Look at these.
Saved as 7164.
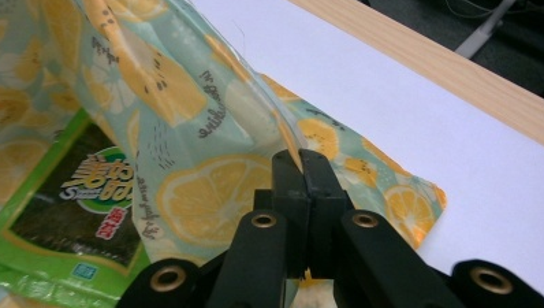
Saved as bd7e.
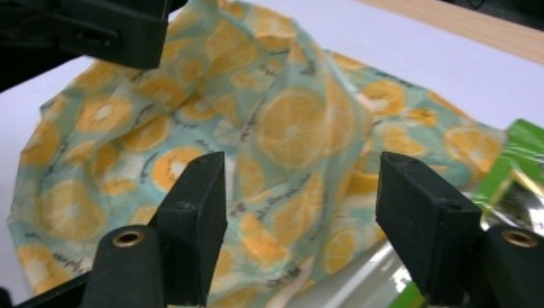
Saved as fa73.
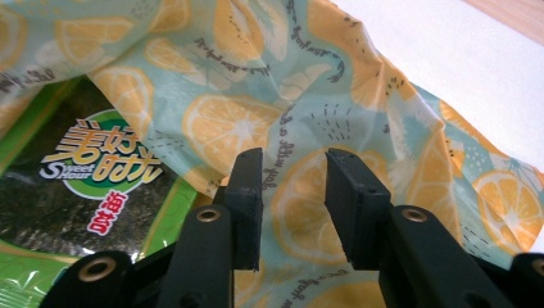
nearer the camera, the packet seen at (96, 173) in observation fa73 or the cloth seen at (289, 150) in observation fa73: the cloth
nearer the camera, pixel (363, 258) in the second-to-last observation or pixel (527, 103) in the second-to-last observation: pixel (363, 258) in the second-to-last observation
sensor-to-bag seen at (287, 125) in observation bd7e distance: 21.3 centimetres
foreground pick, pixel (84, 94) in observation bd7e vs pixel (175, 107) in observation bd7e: pixel (84, 94) in observation bd7e
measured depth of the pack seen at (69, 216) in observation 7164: 18.9 centimetres
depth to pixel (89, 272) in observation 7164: 17.3 centimetres
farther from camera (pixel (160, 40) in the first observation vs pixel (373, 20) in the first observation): pixel (373, 20) in the first observation
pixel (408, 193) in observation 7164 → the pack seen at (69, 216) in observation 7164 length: 22.3 centimetres
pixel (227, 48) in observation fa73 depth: 13.7 centimetres
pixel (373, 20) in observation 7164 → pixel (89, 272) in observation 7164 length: 38.5 centimetres
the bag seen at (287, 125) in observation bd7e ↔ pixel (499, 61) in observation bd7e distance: 25.1 centimetres
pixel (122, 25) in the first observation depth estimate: 12.6 centimetres
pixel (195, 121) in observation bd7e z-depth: 32.7 centimetres
